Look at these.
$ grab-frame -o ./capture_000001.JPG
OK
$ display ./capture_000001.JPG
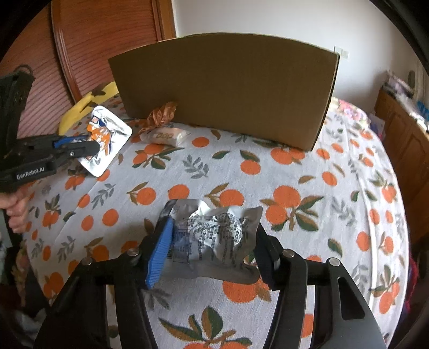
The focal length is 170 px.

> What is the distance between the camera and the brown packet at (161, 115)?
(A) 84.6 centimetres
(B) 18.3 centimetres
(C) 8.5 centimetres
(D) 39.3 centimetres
(B)
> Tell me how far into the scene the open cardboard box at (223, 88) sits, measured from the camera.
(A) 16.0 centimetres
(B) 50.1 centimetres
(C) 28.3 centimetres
(A)
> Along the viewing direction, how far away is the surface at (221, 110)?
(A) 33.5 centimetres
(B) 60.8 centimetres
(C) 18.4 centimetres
(C)
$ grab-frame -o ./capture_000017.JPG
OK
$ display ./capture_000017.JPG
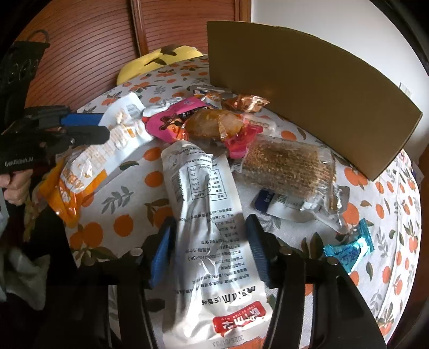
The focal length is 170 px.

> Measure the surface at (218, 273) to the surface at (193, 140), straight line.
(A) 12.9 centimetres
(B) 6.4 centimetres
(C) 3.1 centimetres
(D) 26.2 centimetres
(A)
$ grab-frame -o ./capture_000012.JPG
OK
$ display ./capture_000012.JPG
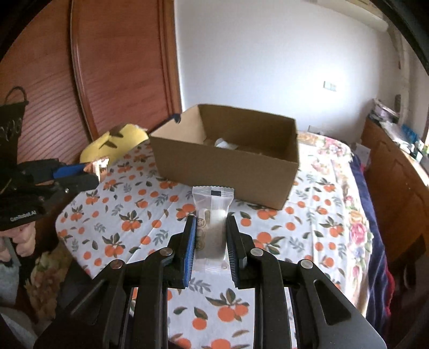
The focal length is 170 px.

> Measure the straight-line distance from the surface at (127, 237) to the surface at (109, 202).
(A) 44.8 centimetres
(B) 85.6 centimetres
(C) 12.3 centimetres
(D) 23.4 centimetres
(C)
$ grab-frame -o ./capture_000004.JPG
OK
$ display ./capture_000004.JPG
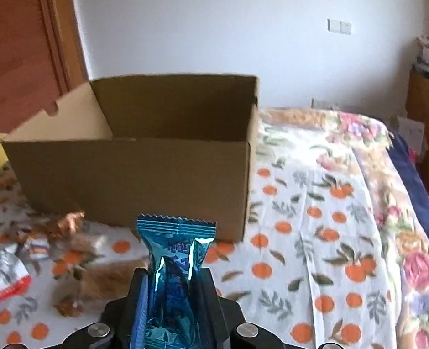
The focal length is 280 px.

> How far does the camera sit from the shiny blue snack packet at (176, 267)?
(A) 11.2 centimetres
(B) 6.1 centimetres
(A)
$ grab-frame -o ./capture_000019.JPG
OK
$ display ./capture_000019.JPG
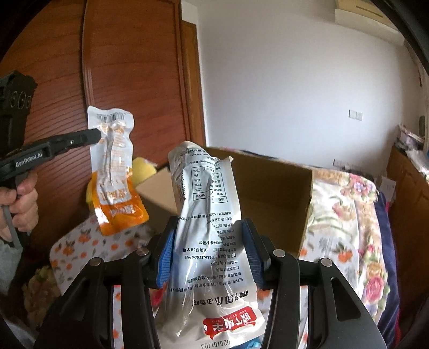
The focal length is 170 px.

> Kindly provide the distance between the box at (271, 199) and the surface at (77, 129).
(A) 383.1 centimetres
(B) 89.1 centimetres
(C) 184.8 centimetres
(B)
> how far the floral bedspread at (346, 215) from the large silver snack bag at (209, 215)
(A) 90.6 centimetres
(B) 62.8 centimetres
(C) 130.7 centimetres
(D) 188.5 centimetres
(A)
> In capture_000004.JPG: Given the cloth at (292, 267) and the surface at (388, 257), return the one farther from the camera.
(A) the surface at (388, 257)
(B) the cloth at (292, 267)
(A)
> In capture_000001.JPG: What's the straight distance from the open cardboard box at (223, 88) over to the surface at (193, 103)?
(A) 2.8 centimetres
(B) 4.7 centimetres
(B)
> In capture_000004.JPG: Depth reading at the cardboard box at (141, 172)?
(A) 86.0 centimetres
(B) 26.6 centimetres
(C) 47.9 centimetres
(B)
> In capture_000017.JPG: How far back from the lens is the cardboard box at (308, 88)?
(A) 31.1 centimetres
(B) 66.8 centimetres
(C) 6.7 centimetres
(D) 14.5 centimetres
(D)
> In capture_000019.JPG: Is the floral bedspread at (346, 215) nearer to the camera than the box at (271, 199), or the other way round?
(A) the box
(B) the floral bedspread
(A)
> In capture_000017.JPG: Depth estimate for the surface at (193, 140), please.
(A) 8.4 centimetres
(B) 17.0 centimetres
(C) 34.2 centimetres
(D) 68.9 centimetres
(B)
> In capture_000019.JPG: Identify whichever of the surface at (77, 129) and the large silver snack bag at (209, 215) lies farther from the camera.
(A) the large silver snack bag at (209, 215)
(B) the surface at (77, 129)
(B)
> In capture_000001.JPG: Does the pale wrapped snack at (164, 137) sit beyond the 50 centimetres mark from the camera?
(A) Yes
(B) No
(B)
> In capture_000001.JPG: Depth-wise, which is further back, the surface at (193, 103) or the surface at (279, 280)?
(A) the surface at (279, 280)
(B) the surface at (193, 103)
(B)
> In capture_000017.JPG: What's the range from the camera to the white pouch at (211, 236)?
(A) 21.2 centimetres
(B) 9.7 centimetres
(B)
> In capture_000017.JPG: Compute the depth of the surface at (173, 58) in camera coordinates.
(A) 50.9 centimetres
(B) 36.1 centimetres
(A)
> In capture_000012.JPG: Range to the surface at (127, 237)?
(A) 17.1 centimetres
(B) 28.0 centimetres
(B)
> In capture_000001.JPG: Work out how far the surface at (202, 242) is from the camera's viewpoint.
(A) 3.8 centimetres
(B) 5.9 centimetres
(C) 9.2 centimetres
(C)
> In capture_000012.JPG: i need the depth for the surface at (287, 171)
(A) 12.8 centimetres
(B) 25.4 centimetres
(B)
